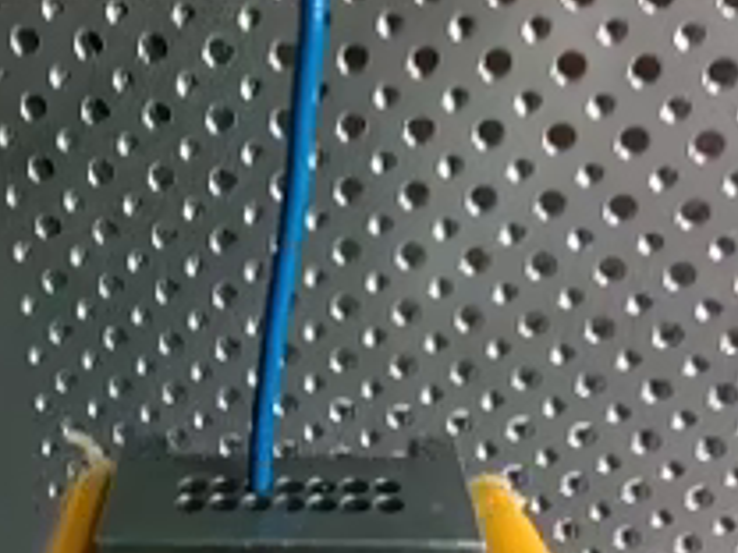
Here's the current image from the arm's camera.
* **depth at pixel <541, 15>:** 0.30 m.
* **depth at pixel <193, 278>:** 0.35 m.
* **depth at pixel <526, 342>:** 0.35 m.
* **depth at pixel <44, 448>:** 0.39 m.
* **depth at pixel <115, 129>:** 0.33 m.
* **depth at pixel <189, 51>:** 0.32 m.
